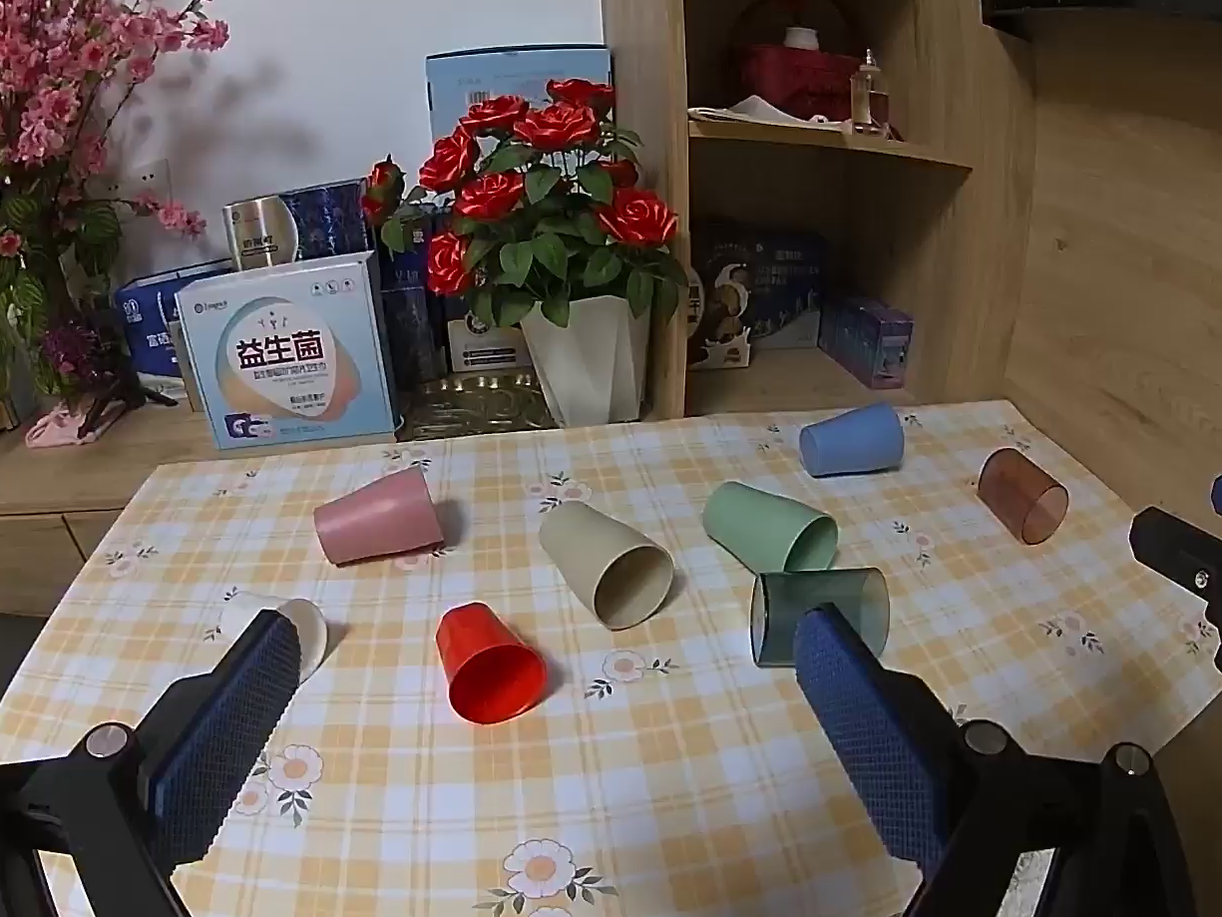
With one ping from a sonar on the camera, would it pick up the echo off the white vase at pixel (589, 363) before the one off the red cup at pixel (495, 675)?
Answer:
no
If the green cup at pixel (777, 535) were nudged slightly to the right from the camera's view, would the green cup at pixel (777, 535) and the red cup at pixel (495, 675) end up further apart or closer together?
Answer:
further apart
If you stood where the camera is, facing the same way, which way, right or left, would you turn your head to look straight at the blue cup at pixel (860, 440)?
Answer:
right
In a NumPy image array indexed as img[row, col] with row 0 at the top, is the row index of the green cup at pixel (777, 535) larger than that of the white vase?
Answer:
yes
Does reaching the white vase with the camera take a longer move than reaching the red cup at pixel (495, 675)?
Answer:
yes
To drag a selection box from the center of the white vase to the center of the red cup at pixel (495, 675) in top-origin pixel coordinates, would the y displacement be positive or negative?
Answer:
positive
